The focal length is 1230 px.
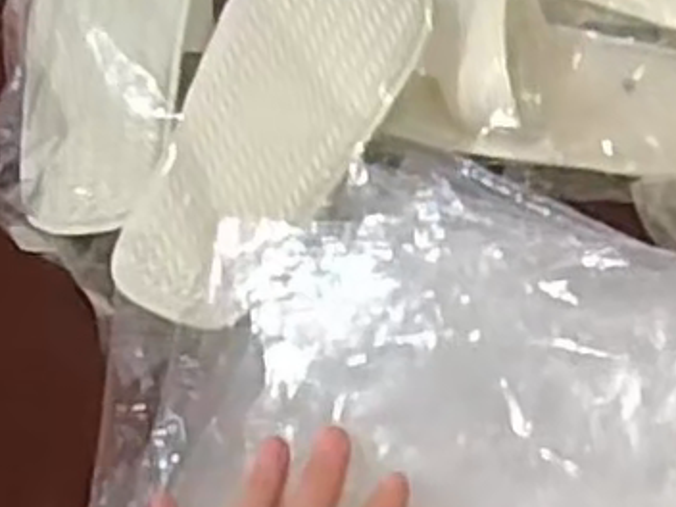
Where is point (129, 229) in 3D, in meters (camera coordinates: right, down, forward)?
(-0.099, -0.011, 0.577)

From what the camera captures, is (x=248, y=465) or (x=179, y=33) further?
(x=179, y=33)

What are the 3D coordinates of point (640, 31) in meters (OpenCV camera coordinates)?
(0.167, -0.124, 0.702)

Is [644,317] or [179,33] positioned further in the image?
[179,33]

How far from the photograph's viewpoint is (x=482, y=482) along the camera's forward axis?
510 mm

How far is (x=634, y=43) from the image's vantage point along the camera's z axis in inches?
27.69

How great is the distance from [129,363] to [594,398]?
191mm

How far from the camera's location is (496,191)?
54.7 centimetres

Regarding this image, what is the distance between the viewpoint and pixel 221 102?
23.66 inches

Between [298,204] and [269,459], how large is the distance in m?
0.129

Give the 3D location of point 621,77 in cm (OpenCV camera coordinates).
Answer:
(15.4, -9.7, 69.1)

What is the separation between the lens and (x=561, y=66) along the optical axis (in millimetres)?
665

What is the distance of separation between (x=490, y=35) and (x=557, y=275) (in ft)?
0.611

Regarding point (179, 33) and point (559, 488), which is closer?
point (559, 488)

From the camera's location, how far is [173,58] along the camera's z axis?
2.069 ft

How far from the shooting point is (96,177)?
58.8 cm

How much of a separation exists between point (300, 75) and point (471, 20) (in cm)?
10.2

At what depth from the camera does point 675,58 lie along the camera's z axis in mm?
700

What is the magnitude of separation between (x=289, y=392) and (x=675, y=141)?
26.9 centimetres

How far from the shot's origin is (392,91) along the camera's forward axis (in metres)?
0.610

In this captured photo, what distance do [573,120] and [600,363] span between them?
7.54 inches
